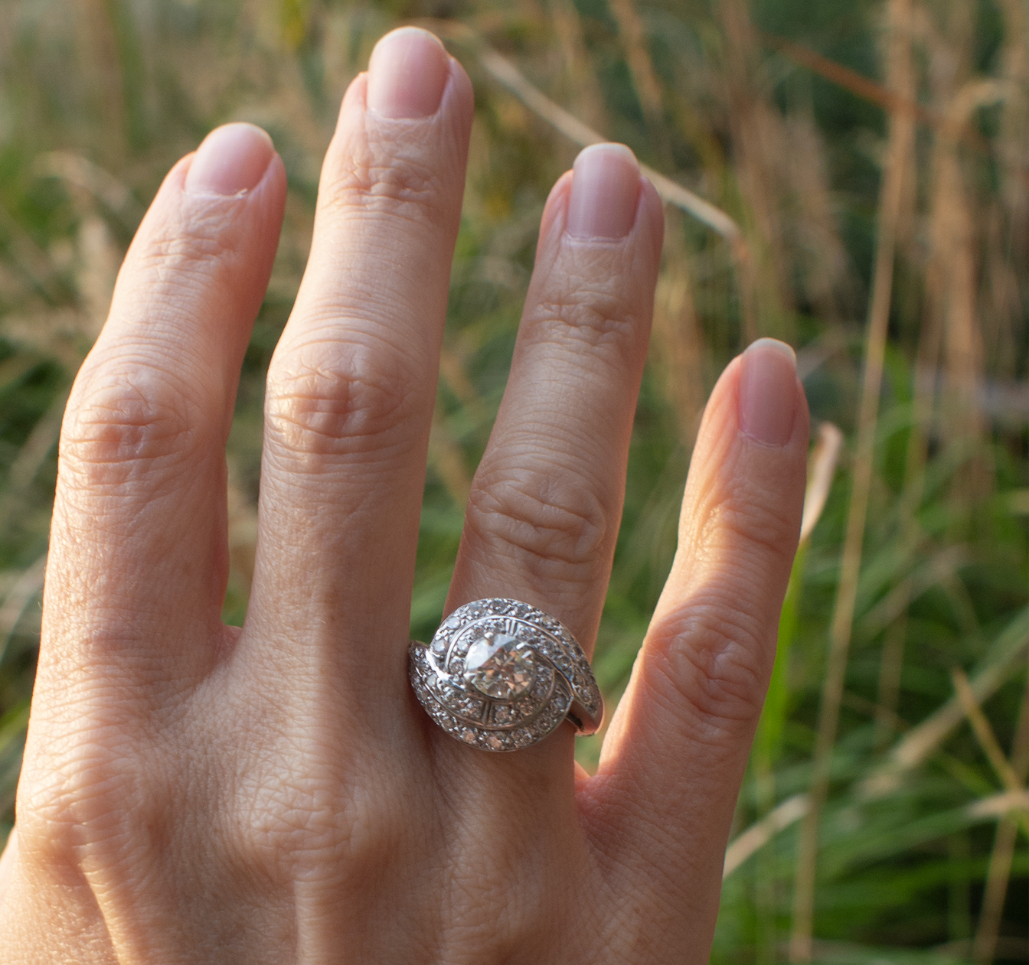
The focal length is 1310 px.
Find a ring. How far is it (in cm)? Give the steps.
Pixel: (504, 676)
Edges: (409, 657), (601, 696)
Size in pixels = sqrt((601 - 409)**2 + (696 - 657)**2) = 196 px
Physical size ~ 2.3 cm
Depth = focal length * physical size / size in pixels = 1310 * 2.3 / 196 = 15.4 cm
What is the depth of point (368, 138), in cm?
17.2
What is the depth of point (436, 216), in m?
0.171
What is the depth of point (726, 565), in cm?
17.2
